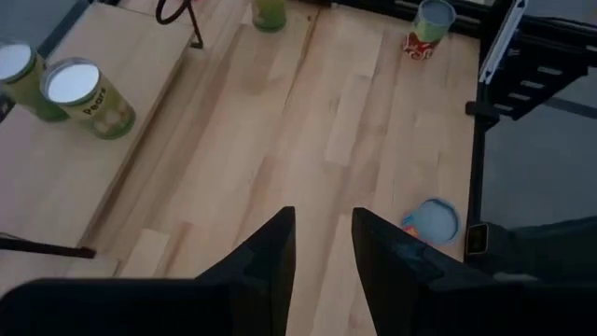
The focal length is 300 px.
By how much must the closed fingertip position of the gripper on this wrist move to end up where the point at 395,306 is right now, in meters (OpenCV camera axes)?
(0.012, 0.013, -0.039)

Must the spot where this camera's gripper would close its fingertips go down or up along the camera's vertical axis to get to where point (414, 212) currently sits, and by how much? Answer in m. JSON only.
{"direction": "down", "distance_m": 0.039}

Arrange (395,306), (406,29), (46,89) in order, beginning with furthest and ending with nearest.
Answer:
(406,29), (46,89), (395,306)

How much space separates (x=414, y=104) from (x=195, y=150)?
403 mm

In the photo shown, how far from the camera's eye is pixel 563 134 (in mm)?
1523

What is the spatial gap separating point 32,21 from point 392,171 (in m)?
2.20

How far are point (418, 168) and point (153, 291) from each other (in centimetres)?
52.3

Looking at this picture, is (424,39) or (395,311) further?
(424,39)

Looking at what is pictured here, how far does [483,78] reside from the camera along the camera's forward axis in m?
0.60

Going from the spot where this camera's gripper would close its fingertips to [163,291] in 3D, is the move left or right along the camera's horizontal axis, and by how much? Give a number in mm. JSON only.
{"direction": "left", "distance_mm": 26}

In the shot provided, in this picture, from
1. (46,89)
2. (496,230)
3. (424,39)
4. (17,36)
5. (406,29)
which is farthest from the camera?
(17,36)

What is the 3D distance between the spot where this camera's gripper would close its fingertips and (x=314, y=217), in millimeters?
358

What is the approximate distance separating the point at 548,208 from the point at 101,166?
1.71m

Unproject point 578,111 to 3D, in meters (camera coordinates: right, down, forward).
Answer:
(1.473, -0.314, 1.584)

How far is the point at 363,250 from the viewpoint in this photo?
92 mm

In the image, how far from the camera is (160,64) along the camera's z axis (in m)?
0.49

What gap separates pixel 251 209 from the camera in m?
0.46

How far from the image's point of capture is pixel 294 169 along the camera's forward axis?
489 millimetres

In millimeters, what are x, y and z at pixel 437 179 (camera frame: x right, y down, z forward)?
(231, 15, 506)

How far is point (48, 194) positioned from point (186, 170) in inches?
7.11

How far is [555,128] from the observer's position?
153.6cm

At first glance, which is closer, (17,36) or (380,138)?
(380,138)

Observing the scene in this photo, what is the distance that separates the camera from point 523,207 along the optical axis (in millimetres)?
1363

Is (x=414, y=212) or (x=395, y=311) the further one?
(x=414, y=212)

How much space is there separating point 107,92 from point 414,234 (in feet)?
1.48

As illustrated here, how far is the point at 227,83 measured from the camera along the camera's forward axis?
0.54 metres

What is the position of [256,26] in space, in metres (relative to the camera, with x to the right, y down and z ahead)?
(-0.088, -0.285, 0.594)
